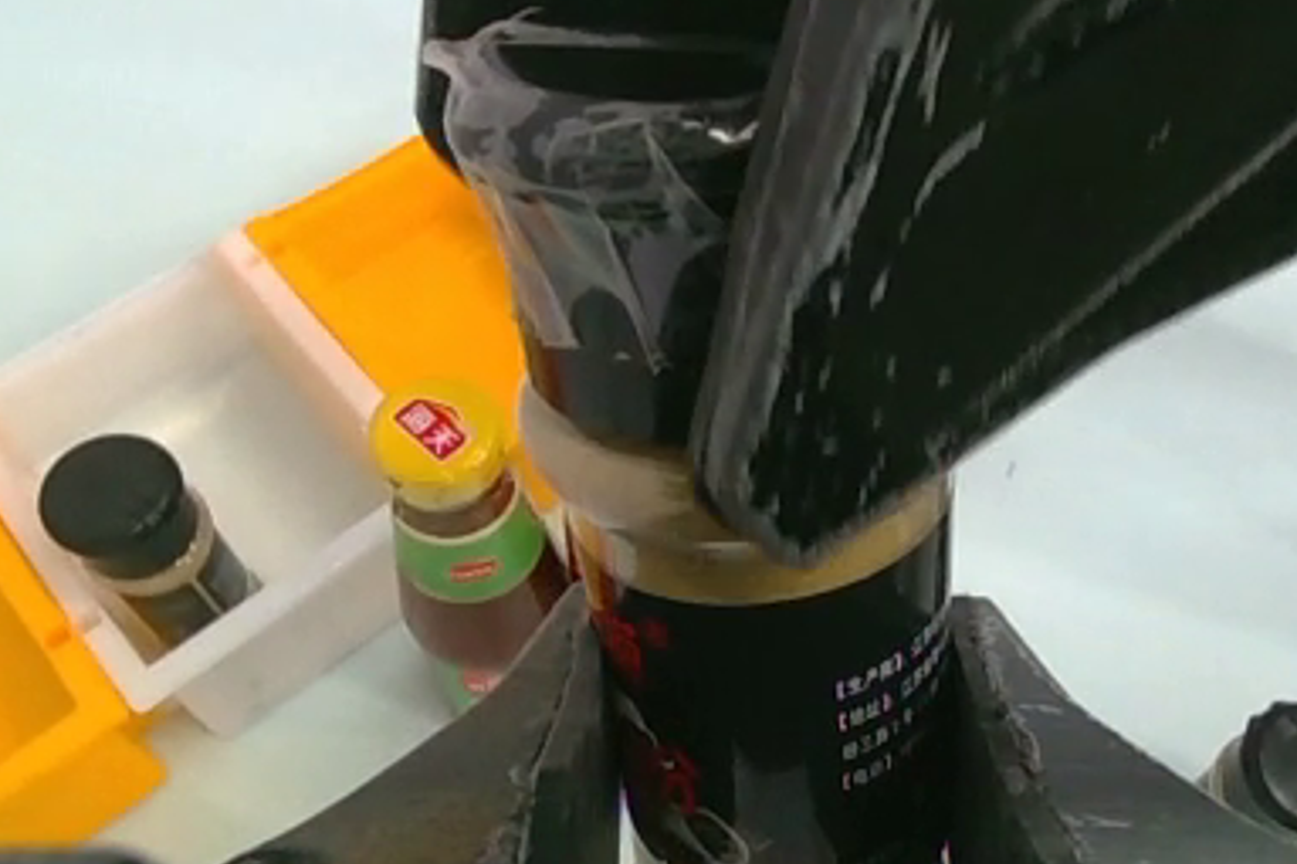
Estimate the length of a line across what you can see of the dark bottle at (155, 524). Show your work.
Physical size ≈ 4.2 cm
Edge pixels: (100, 580), (191, 489)
Size in pixels = √((191 − 100)² + (580 − 489)²) = 129 px
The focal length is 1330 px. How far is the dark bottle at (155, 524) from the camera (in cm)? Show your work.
Depth = focal length × physical size / size in pixels = 1330 × 4.2 / 129 = 43.3 cm
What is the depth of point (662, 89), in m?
0.10
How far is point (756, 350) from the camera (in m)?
0.08
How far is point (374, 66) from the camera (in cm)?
63.3
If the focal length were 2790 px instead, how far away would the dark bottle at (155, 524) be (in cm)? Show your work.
Depth = focal length × physical size / size in pixels = 2790 × 4.2 / 129 = 90.8 cm
